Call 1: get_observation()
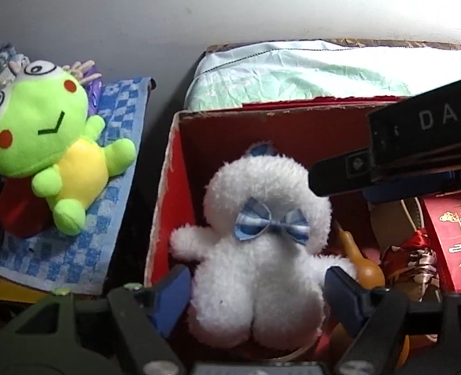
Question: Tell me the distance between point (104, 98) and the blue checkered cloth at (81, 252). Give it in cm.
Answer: 30.9

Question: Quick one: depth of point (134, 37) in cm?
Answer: 59.3

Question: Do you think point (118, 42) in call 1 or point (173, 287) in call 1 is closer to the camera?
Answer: point (173, 287) in call 1

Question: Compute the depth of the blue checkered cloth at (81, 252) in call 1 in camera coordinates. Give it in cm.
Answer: 34.6

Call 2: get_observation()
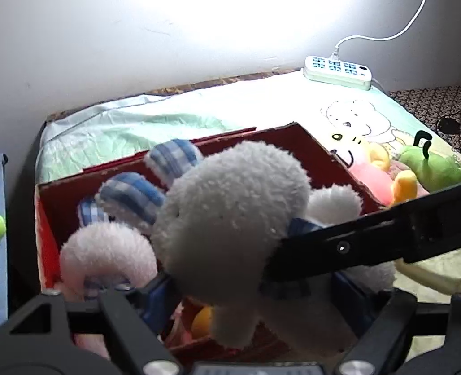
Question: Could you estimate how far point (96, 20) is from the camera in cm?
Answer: 55.1

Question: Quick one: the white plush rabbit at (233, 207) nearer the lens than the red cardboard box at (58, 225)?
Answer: Yep.

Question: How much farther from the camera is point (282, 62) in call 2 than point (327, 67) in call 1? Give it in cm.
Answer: 31.7

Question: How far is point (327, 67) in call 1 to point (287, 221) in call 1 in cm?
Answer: 41.0

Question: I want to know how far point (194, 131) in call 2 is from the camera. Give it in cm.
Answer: 57.9

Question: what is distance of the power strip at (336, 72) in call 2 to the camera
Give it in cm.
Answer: 74.7

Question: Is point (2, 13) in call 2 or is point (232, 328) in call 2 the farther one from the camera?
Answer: point (2, 13) in call 2

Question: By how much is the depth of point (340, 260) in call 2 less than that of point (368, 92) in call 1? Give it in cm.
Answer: 34.2

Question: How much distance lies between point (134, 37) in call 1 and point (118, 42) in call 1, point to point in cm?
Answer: 3.6

